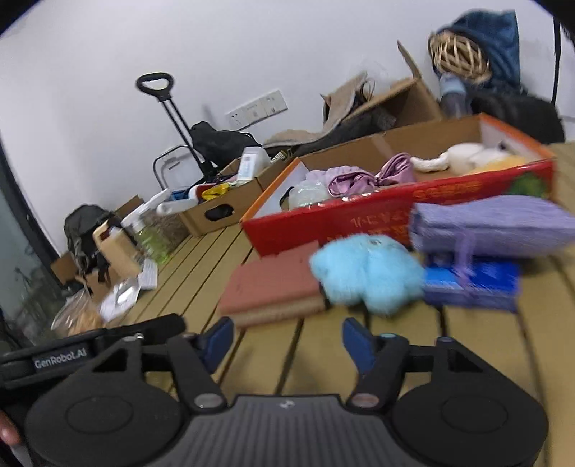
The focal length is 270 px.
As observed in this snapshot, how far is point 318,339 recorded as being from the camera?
8.05 inches

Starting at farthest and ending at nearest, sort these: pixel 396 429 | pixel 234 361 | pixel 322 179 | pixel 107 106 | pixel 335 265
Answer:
pixel 107 106 → pixel 322 179 → pixel 234 361 → pixel 335 265 → pixel 396 429

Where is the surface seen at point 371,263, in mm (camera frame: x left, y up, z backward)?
(-61, -3, -192)

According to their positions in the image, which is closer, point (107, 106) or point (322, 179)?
point (322, 179)

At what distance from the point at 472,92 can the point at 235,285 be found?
606 millimetres

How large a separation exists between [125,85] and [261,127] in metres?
0.776

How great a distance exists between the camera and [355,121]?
1.433ft

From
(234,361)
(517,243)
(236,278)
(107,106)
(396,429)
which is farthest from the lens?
(107,106)

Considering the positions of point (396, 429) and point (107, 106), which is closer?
point (396, 429)

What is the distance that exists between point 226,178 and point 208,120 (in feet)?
2.017

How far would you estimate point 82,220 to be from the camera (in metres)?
1.243

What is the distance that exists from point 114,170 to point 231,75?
0.906 m

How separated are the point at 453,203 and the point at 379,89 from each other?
0.742m

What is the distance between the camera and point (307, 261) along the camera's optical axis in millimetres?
239

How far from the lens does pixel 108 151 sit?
3.879 feet

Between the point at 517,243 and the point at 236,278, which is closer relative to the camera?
the point at 517,243

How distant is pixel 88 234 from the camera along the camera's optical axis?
1208mm

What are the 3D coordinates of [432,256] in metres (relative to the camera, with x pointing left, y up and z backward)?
(-0.105, 0.002, -0.175)

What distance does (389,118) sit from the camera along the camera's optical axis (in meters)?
0.512

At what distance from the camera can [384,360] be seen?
0.247 feet

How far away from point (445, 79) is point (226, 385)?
27.72 inches

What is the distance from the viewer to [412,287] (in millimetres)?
178

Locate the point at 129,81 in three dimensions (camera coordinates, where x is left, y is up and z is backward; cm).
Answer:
(77.6, 87.1, -91.3)
